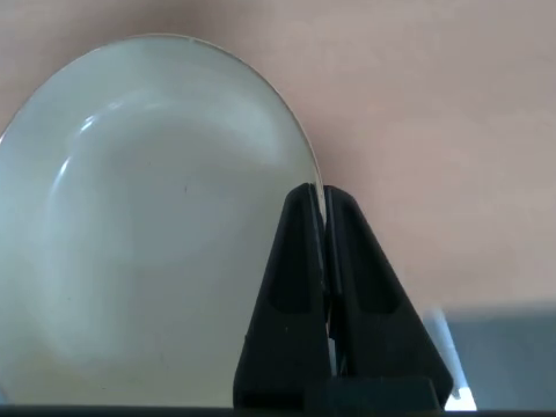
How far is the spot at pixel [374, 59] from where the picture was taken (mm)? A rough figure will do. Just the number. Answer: 201
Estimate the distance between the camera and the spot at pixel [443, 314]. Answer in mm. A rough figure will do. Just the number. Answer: 184
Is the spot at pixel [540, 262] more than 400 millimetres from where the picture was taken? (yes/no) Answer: no
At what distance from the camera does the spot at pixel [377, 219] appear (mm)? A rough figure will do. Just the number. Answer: 194
